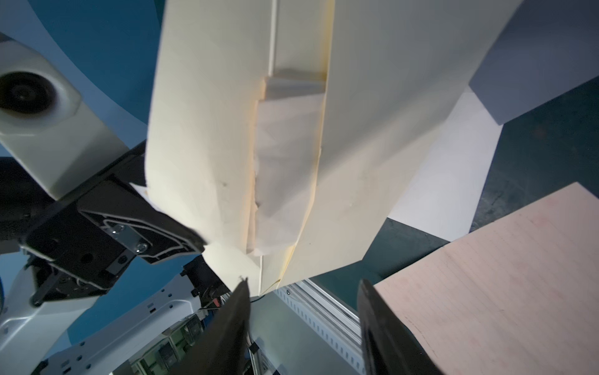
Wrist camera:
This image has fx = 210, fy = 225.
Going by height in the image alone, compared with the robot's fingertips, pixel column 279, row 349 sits lower.
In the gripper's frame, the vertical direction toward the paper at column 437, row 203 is down.
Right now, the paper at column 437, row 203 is 170 millimetres from the gripper tips.
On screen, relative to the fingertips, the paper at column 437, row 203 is higher.
